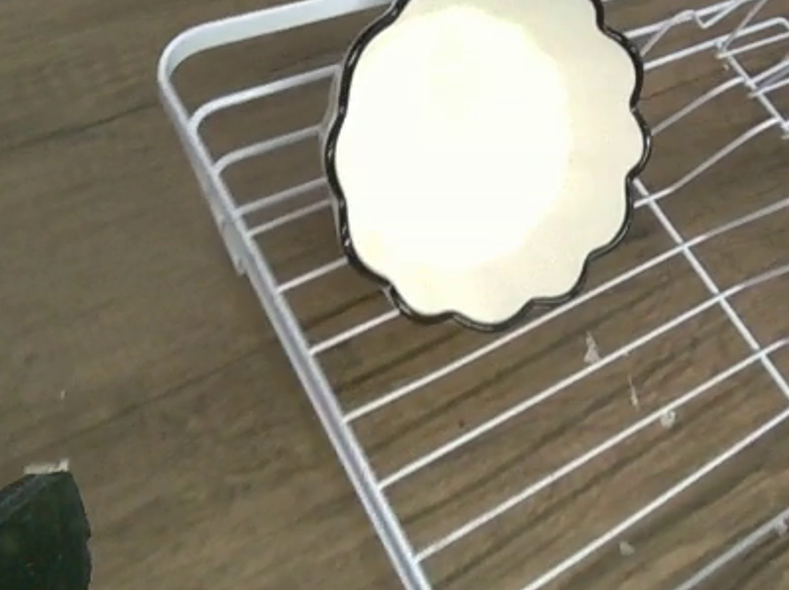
left or right the rack at [494, 451]: right
the rack at [494, 451] distance along gripper axis: 7.4 inches
the small white scallop-edged bowl at [485, 136] distance from fingertips: 9.1 inches
